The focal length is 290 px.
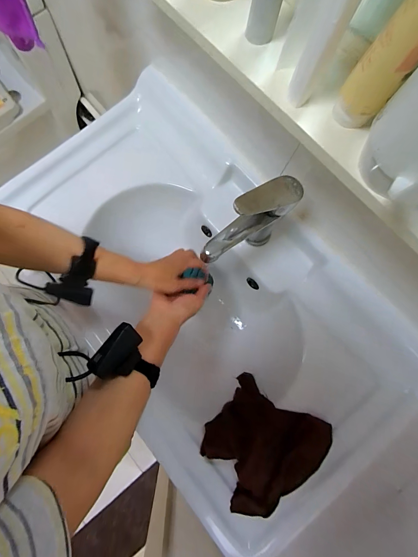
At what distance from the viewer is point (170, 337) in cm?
42.5

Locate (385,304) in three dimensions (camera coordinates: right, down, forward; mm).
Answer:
(295, 42, 534)

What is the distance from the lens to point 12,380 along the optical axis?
0.668 ft

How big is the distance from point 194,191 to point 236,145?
12.0 cm

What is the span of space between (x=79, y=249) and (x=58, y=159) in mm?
346

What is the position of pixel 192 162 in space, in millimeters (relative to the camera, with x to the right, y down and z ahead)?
(-41, -246, 598)

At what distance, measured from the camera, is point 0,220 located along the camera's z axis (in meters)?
0.312

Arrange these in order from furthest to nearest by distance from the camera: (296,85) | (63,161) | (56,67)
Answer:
1. (56,67)
2. (63,161)
3. (296,85)

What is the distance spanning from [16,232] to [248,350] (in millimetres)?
503

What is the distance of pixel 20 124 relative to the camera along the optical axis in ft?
3.718

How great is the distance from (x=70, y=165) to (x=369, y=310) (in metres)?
0.667

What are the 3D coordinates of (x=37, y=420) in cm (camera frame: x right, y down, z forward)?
(-13.5, 10.9, 21.2)

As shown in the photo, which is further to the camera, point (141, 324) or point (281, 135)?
point (281, 135)

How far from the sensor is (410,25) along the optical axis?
0.189 metres

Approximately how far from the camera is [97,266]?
412 mm

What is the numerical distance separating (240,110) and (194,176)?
0.481 feet

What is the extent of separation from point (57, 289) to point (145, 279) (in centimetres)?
13.4

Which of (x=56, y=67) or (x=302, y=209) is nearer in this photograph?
(x=302, y=209)

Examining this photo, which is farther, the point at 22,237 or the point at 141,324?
the point at 141,324

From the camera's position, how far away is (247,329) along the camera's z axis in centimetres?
66.4

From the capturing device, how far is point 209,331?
27.07 inches

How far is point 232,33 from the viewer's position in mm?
283

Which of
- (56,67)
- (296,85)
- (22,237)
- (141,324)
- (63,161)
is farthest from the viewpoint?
(56,67)
